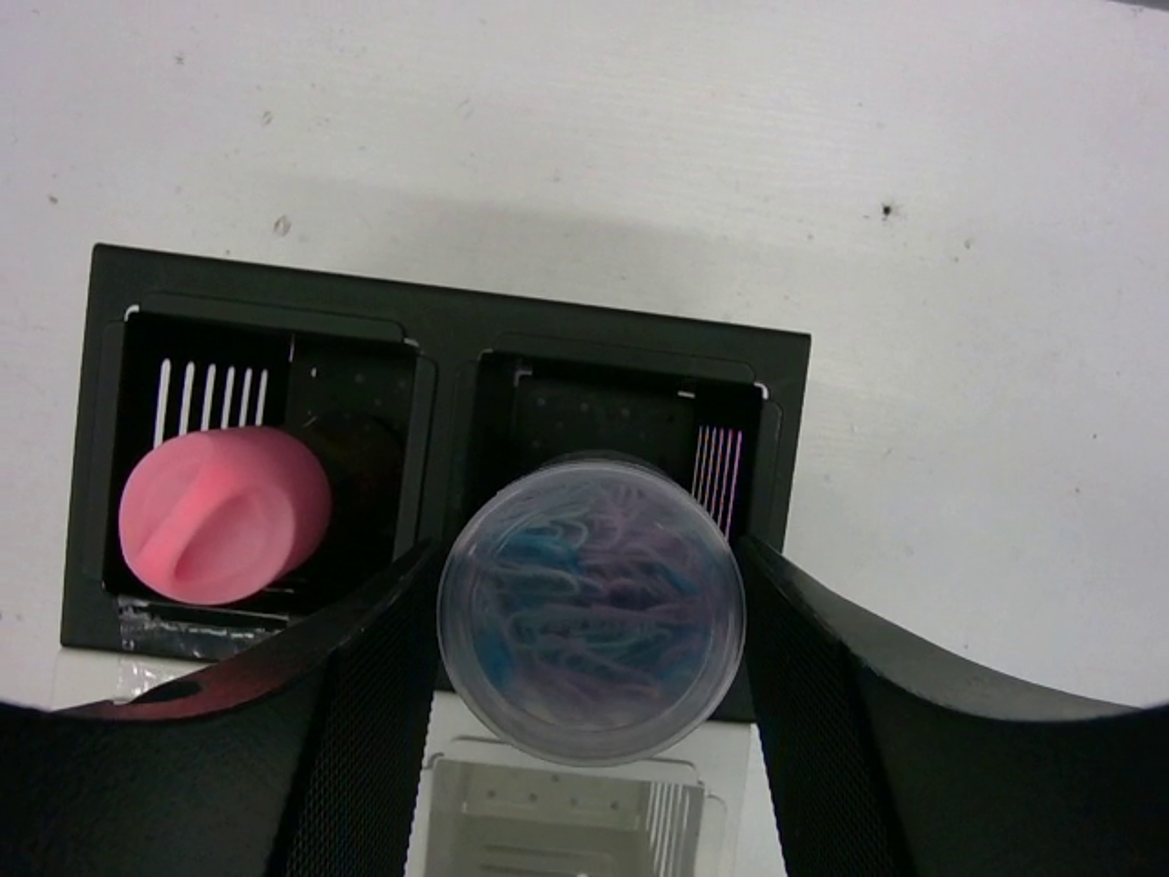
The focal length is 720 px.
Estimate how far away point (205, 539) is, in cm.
16.1
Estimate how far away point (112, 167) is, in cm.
30.3
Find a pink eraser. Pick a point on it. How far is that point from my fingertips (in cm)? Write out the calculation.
Where the fingertips would meet: pixel (592, 536), depth ≈ 14.9 cm
Pink eraser: pixel (225, 517), depth ≈ 16.1 cm
Forward = object depth - fingertip depth = 16.1 - 14.9 = 1.2 cm
Right of the fingertips ≈ -8.3 cm
Down from the fingertips ≈ -0.2 cm
Total distance = sqrt(forward^2 + right^2 + down^2) = sqrt(1.2^2 + (-8.3)^2 + (-0.2)^2) = 8.4 cm
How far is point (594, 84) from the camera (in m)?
0.309
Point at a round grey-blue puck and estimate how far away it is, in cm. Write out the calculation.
Pixel: (594, 631)
Edge pixels: (590, 459), (590, 764)
Apparent size = 764 - 459 = 305 px
Real size ≈ 6.1 cm
Distance from the camera = focal length * real size / apparent size = 720 * 6.1 / 305 = 14.4 cm
